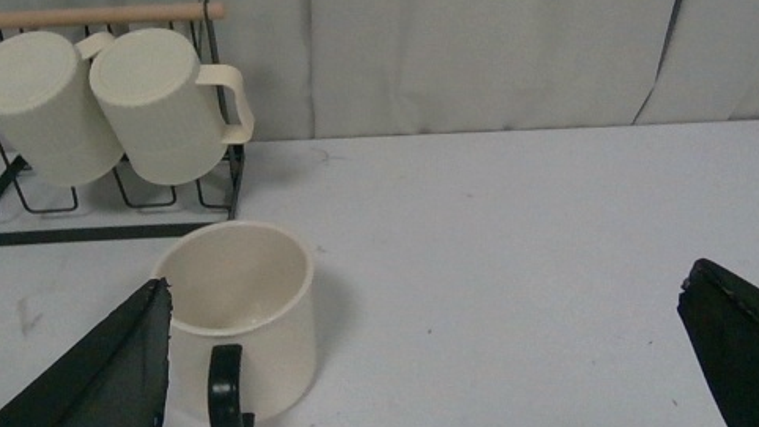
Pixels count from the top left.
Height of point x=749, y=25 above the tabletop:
5 inches.
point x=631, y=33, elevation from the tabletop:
5 inches.
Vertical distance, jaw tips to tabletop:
10 inches.
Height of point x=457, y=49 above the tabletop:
4 inches.
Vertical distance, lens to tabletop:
13 inches.
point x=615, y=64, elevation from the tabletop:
3 inches.
